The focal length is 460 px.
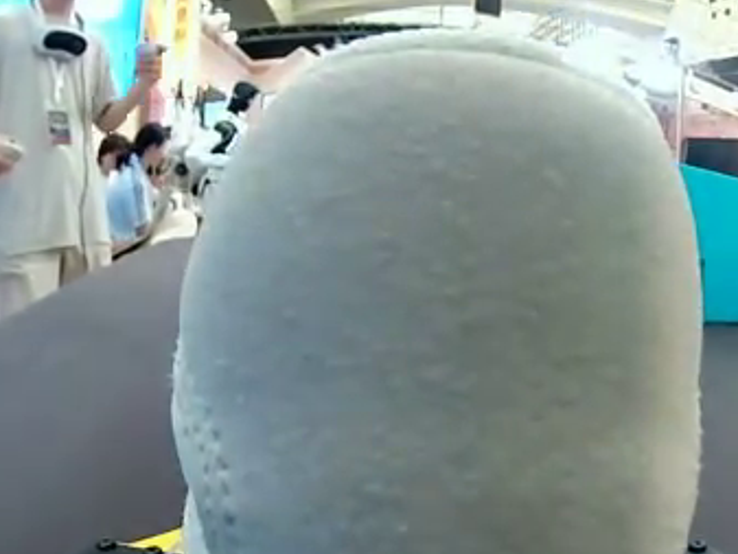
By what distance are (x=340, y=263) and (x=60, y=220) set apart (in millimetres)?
1104

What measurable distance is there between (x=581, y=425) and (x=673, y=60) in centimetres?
693.0

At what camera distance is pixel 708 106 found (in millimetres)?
4653

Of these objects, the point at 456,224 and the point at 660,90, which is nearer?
the point at 456,224

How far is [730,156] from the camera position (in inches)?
169.56

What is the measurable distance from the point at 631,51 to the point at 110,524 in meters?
6.947

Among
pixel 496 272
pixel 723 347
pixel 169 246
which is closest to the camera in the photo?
pixel 496 272

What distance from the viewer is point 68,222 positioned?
91.5cm

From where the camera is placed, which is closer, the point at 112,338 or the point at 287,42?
the point at 112,338

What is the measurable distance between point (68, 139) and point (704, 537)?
1246mm

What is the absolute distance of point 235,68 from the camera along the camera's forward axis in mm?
5816

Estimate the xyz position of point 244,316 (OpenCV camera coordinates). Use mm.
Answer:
(-14, 4, 49)

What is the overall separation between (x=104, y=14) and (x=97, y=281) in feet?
4.065

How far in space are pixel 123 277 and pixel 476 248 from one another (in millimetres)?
612

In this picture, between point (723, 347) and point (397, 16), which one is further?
point (397, 16)

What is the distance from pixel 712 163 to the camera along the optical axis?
4551 millimetres

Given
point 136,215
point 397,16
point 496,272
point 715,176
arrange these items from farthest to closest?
point 397,16 > point 136,215 > point 715,176 > point 496,272

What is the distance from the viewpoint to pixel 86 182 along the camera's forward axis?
99.4cm

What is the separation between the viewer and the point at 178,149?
400.6cm

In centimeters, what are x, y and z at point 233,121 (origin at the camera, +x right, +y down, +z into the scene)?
(-96.7, -113.2, 307.9)

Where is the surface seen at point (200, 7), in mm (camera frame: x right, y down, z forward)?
(-2100, -3411, 4754)

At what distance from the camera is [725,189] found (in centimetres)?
31.2

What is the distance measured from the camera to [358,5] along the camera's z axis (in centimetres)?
575.3
